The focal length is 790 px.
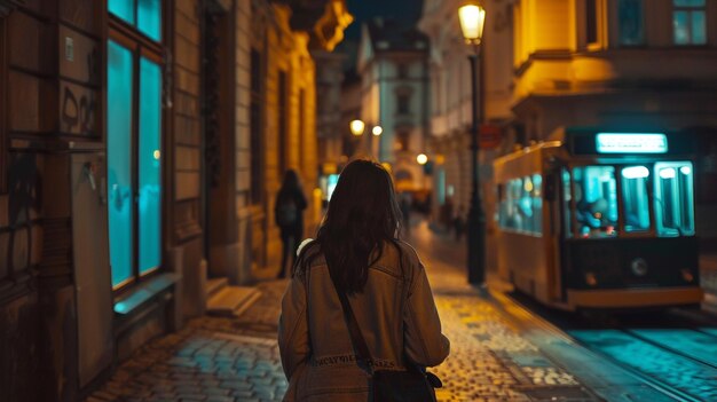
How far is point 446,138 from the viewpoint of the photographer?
42.7m

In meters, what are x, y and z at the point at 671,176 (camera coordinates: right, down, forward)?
(4.30, -0.33, 10.78)

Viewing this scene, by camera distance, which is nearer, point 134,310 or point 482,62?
point 134,310

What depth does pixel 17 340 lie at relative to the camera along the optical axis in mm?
5184

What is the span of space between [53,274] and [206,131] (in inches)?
259

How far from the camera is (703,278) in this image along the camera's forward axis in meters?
15.7

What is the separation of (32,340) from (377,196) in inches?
136

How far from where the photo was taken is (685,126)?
22.3m

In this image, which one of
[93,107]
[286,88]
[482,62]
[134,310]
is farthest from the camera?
[482,62]

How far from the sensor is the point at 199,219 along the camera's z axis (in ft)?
35.6

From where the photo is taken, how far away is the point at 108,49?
7.32 meters

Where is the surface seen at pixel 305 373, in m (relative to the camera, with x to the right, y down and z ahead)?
(-0.21, 0.67, 3.06)

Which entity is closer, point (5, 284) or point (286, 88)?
point (5, 284)

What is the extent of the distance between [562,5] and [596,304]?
14252 millimetres

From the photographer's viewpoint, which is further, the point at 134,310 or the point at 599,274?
the point at 599,274

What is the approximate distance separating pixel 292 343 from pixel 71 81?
3.76 metres

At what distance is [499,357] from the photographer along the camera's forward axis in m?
8.26

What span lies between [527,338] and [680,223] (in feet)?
9.97

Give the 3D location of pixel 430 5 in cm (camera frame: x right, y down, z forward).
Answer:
(422, -1156, 4634)

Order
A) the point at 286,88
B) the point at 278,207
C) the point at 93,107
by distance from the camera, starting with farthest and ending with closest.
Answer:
the point at 286,88 > the point at 278,207 > the point at 93,107

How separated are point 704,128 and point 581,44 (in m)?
4.28

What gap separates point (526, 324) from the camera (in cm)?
1069

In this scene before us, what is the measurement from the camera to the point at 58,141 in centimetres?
571
